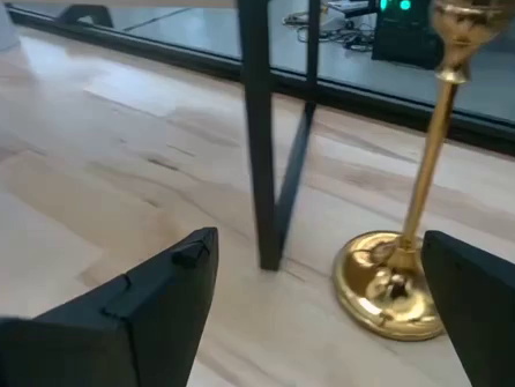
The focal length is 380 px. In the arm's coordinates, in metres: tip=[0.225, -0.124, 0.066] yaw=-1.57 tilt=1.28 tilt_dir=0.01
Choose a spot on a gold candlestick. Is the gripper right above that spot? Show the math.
Gold candlestick: pixel (385, 298)
Where the gripper would land: (318, 385)
Error right in the picture ≈ 0.035 m
Error up in the picture ≈ 0.036 m
Picture right, in the arm's axes = (cos(yaw), sin(yaw)) = (cos(-1.57), sin(-1.57)) = (0.001, -1.000)
Picture up, in the arm's axes = (-sin(yaw), cos(yaw)) = (1.000, 0.001)
Move = error right × picture right + error up × picture up = 0.035 × (0.001, -1.000) + 0.036 × (1.000, 0.001) = (0.036, -0.035) m
Goal = tip + move = (0.225, -0.124) + (0.036, -0.035) = (0.261, -0.159) m
Length of the move = √(0.036² + (-0.035)²) = 0.050 m
Lined up (within 0.02 m)? 0.050 ≥ 0.02, so no
